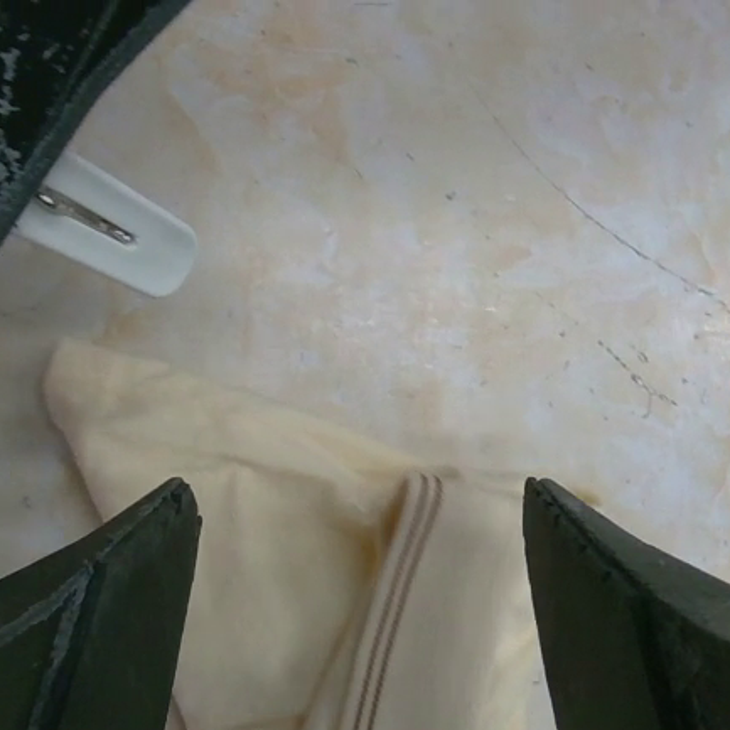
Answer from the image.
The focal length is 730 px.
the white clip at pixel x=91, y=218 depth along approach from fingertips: 14 millimetres
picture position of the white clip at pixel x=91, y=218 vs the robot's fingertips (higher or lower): higher
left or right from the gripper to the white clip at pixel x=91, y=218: left
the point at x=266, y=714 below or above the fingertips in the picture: below
